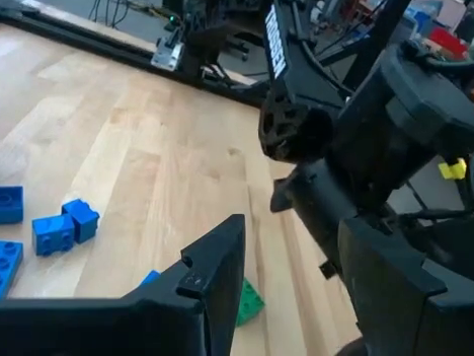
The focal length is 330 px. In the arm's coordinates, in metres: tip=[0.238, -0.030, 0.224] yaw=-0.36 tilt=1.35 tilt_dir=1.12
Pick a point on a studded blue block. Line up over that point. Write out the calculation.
Studded blue block: at (52, 240)
Going straight down, the gripper lands: below the image
Offset right in the image ~ -0.140 m
Offset up in the image ~ 0.142 m
Image right, in the arm's axes = (cos(yaw), sin(yaw)) = (cos(-0.36), sin(-0.36)) = (0.936, -0.352)
Image up, in the arm's axes = (-sin(yaw), cos(yaw)) = (0.352, 0.936)
Move = offset right * image right + offset up * image up = -0.140 * (0.936, -0.352) + 0.142 * (0.352, 0.936) = (-0.081, 0.182) m
New position = tip + move = (0.238, -0.030) + (-0.081, 0.182) = (0.157, 0.152) m
Distance to move = sqrt((-0.081)**2 + 0.182**2) = 0.199 m
Lined up already (within 0.02 m)? 0.199 >= 0.02, so no
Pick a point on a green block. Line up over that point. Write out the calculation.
Green block: at (252, 304)
Going straight down, the gripper lands: below the image
Offset right in the image ~ 0.066 m
Offset up in the image ~ 0.131 m
Image right, in the arm's axes = (cos(yaw), sin(yaw)) = (cos(-0.36), sin(-0.36)) = (0.936, -0.352)
Image up, in the arm's axes = (-sin(yaw), cos(yaw)) = (0.352, 0.936)
Move = offset right * image right + offset up * image up = 0.066 * (0.936, -0.352) + 0.131 * (0.352, 0.936) = (0.108, 0.099) m
New position = tip + move = (0.238, -0.030) + (0.108, 0.099) = (0.346, 0.069) m
Distance to move = sqrt(0.108**2 + 0.099**2) = 0.147 m
Lined up already (within 0.02 m)? 0.147 >= 0.02, so no
